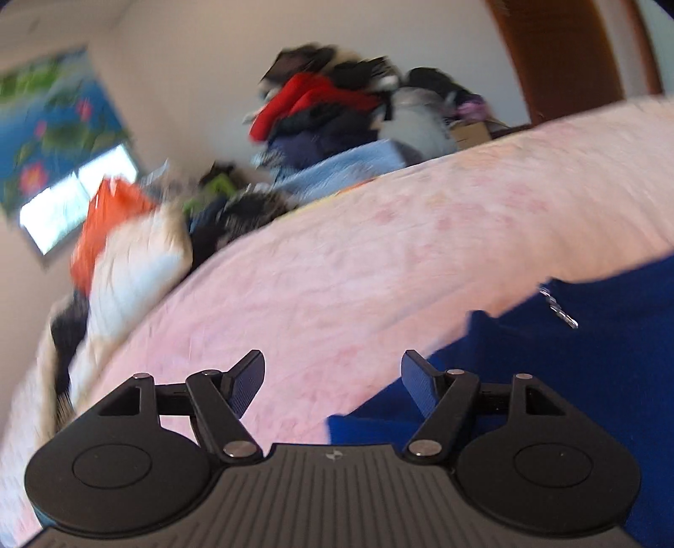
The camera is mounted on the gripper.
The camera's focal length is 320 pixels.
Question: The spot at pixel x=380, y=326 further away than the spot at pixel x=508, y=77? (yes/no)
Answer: no

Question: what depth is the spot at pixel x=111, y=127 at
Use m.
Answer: 1.808

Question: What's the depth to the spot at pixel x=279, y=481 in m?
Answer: 0.051

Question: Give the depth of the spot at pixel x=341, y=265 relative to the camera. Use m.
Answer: 0.354

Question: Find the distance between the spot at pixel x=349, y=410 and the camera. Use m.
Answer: 0.201

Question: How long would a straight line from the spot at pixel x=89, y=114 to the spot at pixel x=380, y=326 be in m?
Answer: 2.698

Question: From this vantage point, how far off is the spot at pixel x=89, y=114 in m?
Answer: 1.612

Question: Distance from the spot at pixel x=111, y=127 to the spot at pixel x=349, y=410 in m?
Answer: 2.720

